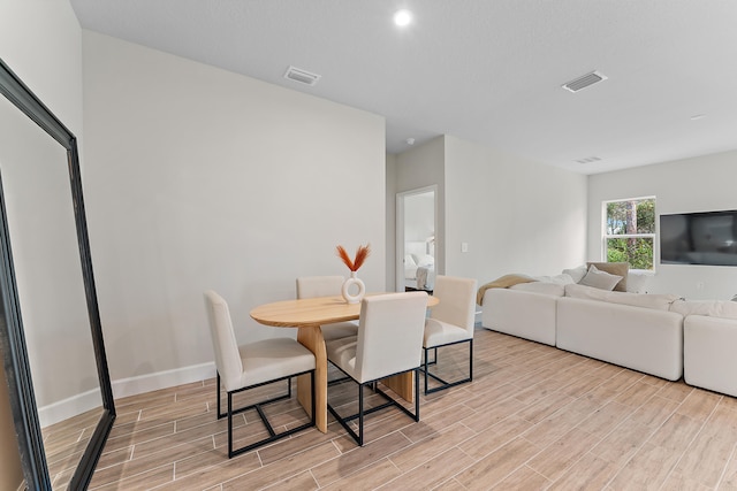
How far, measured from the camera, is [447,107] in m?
3.54

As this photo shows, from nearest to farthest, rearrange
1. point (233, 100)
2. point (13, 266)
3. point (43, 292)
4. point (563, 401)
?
1. point (13, 266)
2. point (43, 292)
3. point (563, 401)
4. point (233, 100)

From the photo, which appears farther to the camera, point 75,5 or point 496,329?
point 496,329

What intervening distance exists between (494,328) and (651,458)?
7.85 feet

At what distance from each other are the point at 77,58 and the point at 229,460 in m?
2.85

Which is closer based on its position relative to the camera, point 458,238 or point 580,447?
point 580,447

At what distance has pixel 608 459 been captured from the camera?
1.73m

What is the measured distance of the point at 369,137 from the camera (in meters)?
3.68

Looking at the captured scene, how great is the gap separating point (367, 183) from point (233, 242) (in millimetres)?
1620

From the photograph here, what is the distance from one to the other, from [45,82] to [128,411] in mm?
2120

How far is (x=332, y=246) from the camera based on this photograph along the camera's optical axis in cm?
340

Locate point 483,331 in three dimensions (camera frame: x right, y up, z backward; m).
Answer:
(1.52, -1.14, -4.17)

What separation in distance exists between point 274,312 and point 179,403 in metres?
1.10

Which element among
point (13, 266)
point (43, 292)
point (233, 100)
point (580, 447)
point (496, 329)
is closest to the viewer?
point (13, 266)

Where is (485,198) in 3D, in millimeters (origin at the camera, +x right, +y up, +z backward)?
(1816, 734, -4887)

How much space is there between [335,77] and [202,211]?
1.71 m

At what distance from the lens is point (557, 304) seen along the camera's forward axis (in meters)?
3.44

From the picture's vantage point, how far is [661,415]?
2164mm

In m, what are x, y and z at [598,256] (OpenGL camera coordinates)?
(4.92, -0.25, -6.73)

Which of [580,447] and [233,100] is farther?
[233,100]

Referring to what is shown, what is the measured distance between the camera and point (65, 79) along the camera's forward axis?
1.96 meters

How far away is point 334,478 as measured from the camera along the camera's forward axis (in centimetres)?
159

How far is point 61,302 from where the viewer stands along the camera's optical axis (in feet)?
5.51
